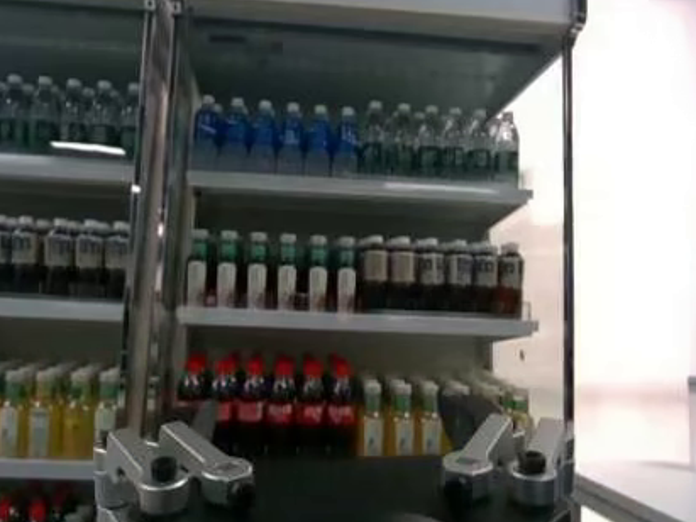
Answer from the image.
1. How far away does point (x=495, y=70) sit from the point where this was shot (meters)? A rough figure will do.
Estimated at 1.5 metres.
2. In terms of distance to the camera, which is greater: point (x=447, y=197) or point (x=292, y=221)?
Point (x=292, y=221) is deeper.
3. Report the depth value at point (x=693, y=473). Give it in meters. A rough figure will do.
1.1 metres, roughly.
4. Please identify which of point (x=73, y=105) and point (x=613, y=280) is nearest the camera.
Point (x=73, y=105) is in front.
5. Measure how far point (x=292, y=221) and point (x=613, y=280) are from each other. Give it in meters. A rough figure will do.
Roughly 1.2 metres.
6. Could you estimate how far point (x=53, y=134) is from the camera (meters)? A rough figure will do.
Depth: 1.3 metres.
